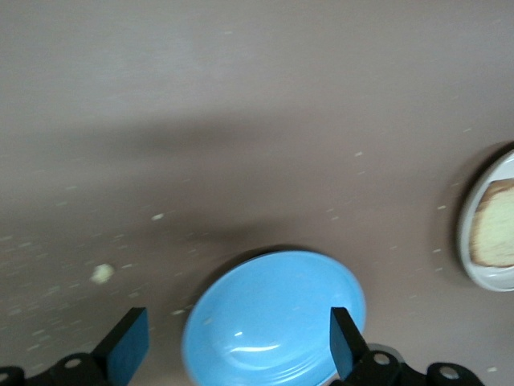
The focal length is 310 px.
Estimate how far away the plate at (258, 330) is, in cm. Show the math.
Physical span ≈ 19.8 cm
Edge pixels: (189, 318), (364, 318)
Span in the image = 364 - 189 = 175 px
Distance from the camera = focal length × physical span / span in the image = 310 × 19.8 / 175 = 35.1 cm
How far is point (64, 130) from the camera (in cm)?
25.0
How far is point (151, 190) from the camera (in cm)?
28.1
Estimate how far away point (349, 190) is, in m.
0.329
